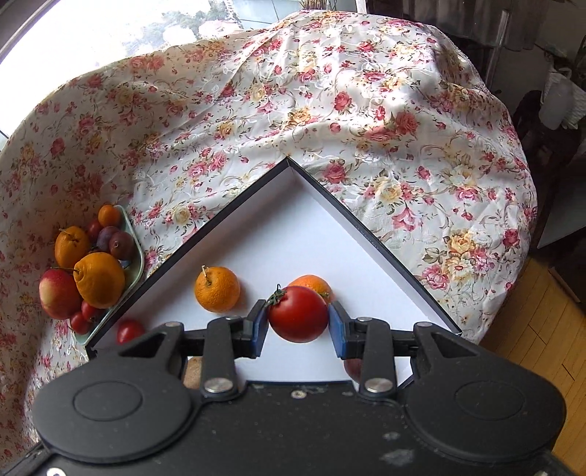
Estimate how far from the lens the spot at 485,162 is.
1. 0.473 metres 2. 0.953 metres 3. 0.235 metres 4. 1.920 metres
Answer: 3
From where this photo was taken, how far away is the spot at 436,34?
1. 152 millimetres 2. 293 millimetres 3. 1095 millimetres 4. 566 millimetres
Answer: 2
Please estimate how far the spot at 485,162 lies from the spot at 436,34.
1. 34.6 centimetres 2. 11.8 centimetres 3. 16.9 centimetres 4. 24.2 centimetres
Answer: 4
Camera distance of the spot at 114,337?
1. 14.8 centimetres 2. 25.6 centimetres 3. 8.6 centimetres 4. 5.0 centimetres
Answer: 2
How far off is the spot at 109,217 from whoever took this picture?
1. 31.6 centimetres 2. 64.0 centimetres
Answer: 1
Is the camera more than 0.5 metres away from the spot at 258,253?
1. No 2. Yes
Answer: 1
